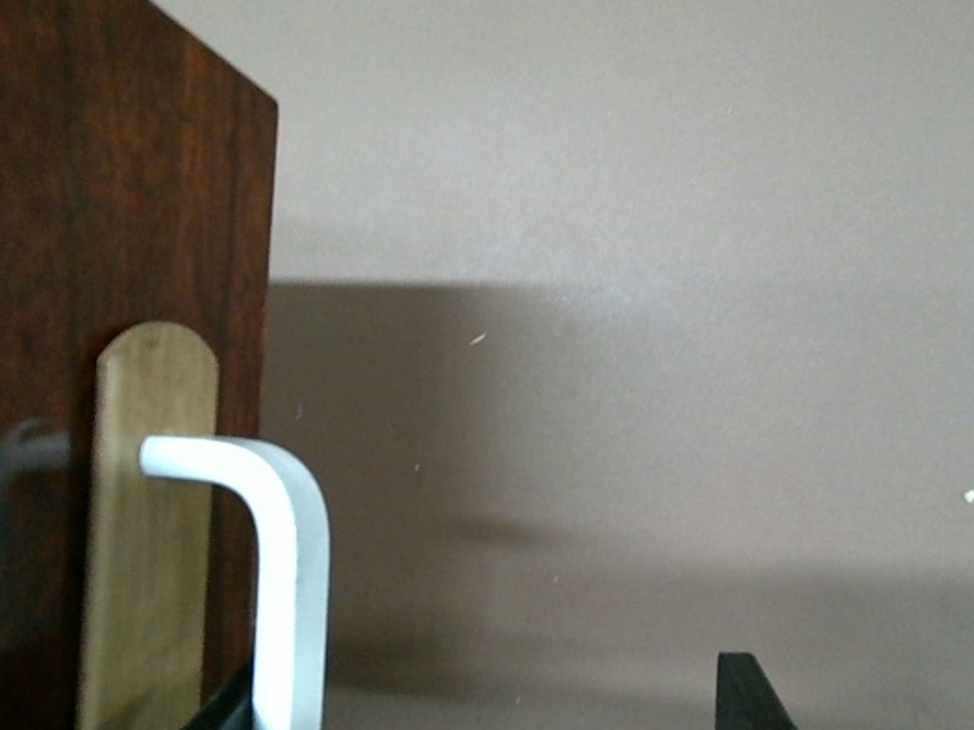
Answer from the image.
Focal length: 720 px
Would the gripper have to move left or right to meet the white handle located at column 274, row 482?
Left
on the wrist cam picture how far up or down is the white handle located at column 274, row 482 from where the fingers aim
52 mm up
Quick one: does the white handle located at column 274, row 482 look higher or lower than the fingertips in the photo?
Higher
